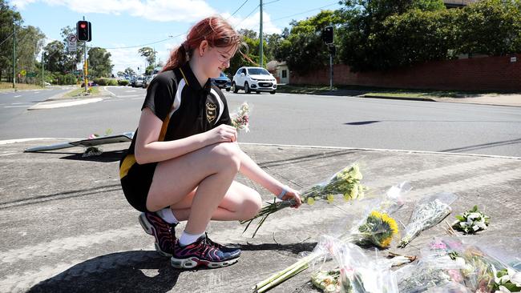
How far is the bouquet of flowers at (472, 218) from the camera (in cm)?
313.5
